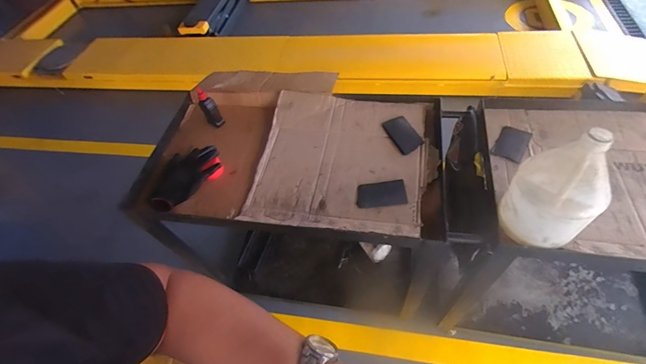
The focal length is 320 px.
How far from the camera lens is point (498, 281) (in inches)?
51.01

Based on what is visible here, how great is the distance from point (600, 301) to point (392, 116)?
1.127 meters

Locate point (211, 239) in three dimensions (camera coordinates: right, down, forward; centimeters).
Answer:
(-52.4, 27.0, 150.0)

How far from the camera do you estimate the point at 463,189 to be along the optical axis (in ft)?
2.753

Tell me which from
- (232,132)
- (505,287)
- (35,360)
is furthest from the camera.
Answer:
(505,287)

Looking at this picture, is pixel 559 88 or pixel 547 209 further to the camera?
pixel 559 88

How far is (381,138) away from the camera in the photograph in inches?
34.44

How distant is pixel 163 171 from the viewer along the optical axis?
895 millimetres

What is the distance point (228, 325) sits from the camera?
359mm

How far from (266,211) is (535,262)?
3.876ft

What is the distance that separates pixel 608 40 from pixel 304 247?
2.225 m

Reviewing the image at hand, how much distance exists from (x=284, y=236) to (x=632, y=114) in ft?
4.198

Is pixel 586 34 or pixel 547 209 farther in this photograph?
pixel 586 34

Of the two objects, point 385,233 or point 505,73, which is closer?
point 385,233

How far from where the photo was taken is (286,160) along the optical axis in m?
0.876

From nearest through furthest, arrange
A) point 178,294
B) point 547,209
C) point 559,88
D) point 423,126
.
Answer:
point 178,294
point 547,209
point 423,126
point 559,88

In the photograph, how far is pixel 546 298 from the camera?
49.60 inches

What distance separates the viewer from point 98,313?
258 mm

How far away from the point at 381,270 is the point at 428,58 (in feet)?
4.464

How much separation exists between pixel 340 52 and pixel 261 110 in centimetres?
118.1

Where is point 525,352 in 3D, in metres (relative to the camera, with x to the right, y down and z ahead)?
(0.771, 0.649, 1.218)

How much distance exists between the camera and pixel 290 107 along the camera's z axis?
37.93 inches

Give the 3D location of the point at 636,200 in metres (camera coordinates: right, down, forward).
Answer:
(0.689, 0.041, 0.702)
